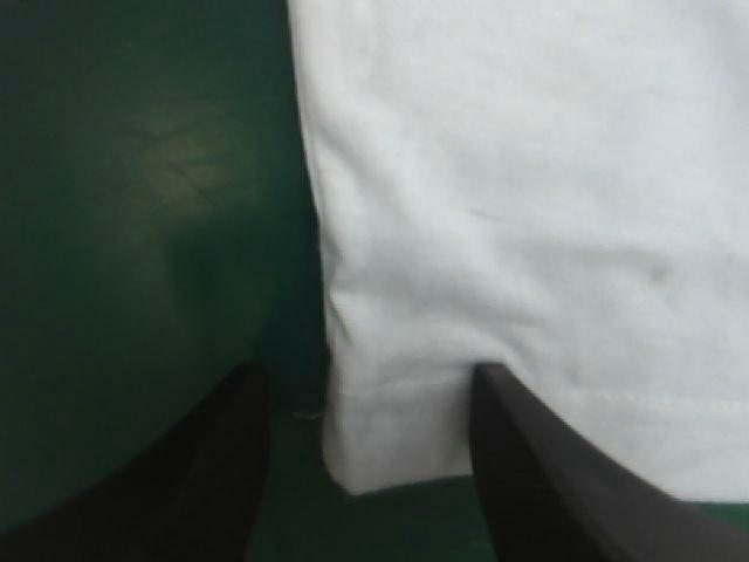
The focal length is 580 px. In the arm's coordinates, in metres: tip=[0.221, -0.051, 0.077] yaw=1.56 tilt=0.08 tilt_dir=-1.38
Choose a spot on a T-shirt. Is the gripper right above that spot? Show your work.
T-shirt: at (386, 445)
Where the gripper would land: (377, 404)
Error right in the picture ≈ 0.002 m
Error up in the picture ≈ -0.011 m
Picture right, in the arm's axes = (cos(yaw), sin(yaw)) = (cos(1.56), sin(1.56)) = (0.011, 1.000)
Picture up, in the arm's axes = (-sin(yaw), cos(yaw)) = (-1.000, 0.011)
Move = error right * picture right + error up * picture up = 0.002 * (0.011, 1.000) + (-0.011) * (-1.000, 0.011) = (0.011, 0.002) m
Goal = tip + move = (0.221, -0.051) + (0.011, 0.002) = (0.232, -0.049) m
Length of the move = sqrt(0.011^2 + 0.002^2) = 0.011 m
Lined up (within 0.02 m)? 0.011 < 0.02, so yes
